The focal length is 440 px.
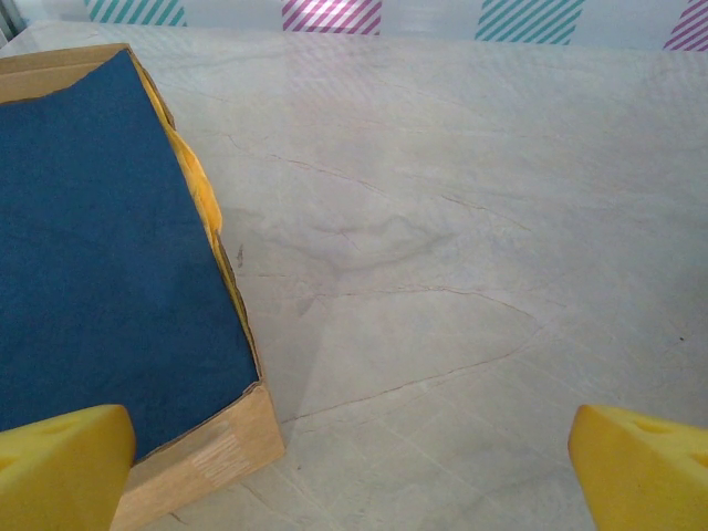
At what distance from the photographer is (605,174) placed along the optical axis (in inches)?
10.14

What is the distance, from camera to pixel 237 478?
0.138 metres

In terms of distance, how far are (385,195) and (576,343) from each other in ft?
0.389

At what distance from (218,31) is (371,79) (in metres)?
0.148

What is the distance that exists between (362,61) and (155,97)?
0.630 ft

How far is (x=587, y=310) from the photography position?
7.60 inches

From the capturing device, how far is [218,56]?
336 millimetres

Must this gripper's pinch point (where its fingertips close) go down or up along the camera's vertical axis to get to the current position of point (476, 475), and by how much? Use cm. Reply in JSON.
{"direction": "down", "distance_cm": 3.6}

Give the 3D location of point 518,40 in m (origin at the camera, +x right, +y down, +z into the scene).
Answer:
(0.157, -0.208, 0.395)

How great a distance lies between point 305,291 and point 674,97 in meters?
0.323

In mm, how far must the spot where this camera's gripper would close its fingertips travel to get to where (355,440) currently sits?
65

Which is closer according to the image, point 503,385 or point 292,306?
point 503,385

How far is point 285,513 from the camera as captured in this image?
0.450ft

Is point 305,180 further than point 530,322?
Yes

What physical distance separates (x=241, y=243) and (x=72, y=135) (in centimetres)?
8.8

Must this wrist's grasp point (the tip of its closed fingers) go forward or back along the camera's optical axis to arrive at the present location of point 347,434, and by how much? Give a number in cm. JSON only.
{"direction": "forward", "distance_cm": 6.2}

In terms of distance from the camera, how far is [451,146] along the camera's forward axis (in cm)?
27.0

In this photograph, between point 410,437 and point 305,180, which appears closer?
point 410,437

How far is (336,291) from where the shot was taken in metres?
0.195

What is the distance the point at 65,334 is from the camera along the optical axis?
129mm

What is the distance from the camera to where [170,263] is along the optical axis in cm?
14.3

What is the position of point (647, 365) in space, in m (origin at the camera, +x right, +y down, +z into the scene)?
(0.123, 0.040, 0.176)

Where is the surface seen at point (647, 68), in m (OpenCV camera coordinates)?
(0.246, -0.163, 0.352)

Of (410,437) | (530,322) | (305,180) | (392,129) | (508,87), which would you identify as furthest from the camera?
(508,87)

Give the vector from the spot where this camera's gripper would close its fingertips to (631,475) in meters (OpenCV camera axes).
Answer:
(0.049, 0.001, -0.018)

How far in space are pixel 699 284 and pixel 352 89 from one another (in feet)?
0.784

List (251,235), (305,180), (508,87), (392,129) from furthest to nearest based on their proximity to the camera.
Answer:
1. (508,87)
2. (392,129)
3. (305,180)
4. (251,235)
